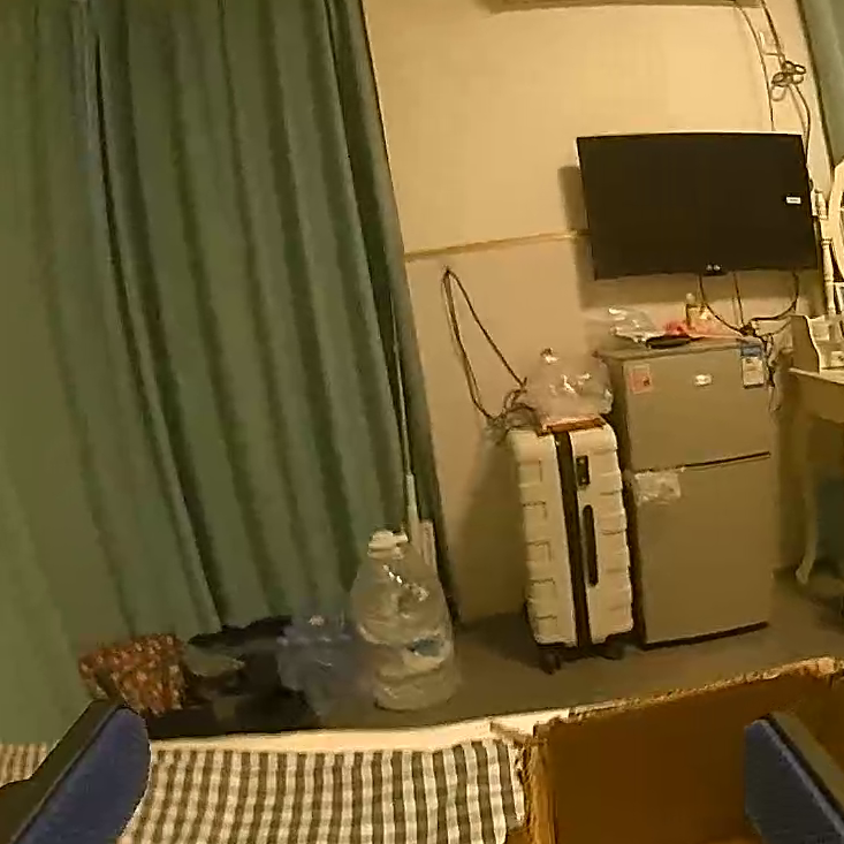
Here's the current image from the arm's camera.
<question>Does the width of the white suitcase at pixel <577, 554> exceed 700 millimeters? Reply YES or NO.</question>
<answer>NO.</answer>
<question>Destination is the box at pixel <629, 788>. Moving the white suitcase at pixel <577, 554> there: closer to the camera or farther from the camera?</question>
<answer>Closer.</answer>
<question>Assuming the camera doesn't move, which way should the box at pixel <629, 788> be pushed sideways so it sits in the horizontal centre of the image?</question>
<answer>Left.</answer>
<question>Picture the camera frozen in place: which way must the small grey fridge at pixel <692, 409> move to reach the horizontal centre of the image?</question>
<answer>Left.</answer>
